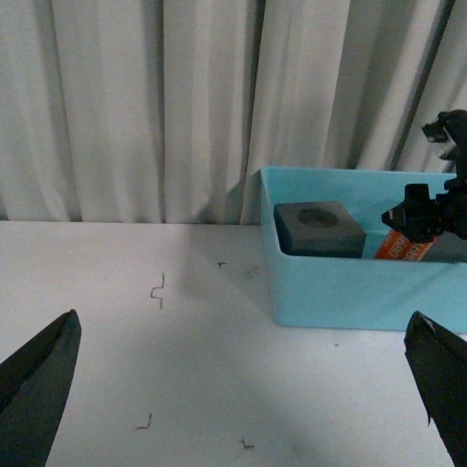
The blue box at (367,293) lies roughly 36.5cm from the fingertips.
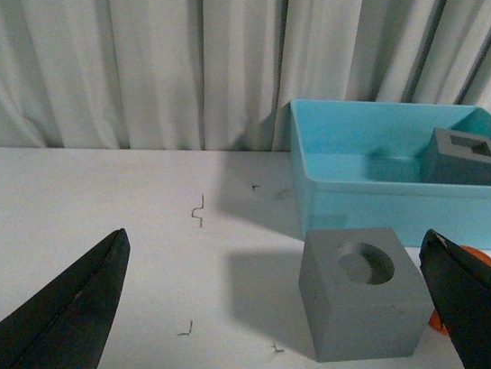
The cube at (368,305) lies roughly 23.3cm from the fingertips.
